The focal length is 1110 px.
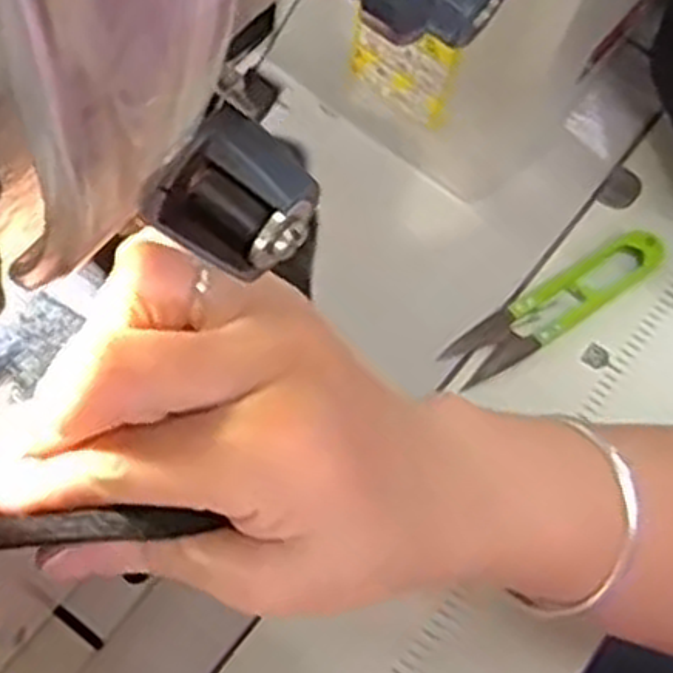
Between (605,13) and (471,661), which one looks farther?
(605,13)

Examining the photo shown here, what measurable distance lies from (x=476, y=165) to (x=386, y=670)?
0.23m

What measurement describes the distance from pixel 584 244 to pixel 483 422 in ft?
0.78

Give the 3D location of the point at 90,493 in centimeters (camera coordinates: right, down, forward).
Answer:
(-5.6, 3.5, 25.0)

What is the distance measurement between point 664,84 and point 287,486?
1.230 ft

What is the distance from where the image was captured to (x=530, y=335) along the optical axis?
1.650 feet

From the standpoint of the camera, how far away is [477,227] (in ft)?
1.78

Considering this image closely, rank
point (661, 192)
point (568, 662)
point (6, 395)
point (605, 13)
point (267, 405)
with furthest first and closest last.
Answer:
point (661, 192), point (605, 13), point (568, 662), point (6, 395), point (267, 405)

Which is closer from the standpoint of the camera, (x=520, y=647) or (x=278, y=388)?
(x=278, y=388)

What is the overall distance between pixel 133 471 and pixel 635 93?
41.3 cm

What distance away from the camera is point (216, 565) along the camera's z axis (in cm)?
25.3

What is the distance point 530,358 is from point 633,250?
78 millimetres

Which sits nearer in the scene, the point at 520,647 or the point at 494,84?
the point at 520,647

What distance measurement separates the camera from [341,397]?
0.26 metres

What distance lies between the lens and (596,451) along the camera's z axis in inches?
13.26

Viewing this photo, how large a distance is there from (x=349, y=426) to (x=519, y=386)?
0.839 ft

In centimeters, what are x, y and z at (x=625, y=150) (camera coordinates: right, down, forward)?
(14.7, -9.5, 56.6)

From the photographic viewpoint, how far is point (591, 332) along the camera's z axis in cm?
50.5

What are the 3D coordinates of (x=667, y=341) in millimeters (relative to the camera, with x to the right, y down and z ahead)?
(151, 2, 506)

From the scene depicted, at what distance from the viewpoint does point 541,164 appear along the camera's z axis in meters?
0.54

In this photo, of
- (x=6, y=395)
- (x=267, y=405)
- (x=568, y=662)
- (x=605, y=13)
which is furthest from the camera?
(x=605, y=13)

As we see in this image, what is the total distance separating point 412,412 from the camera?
0.973 feet

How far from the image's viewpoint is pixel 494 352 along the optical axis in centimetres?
50.1
